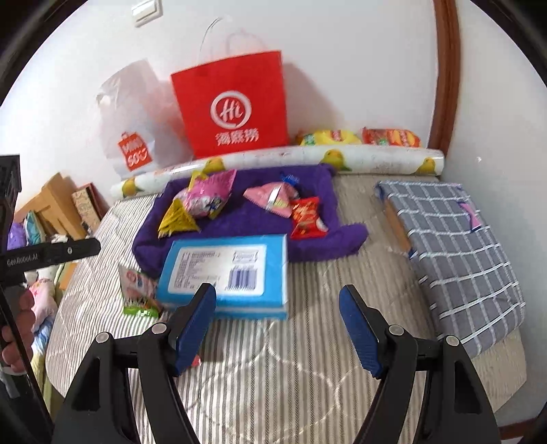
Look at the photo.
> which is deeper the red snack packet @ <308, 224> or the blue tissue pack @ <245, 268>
the red snack packet
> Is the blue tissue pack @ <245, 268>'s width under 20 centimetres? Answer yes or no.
yes
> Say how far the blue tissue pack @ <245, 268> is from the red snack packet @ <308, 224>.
~13 centimetres
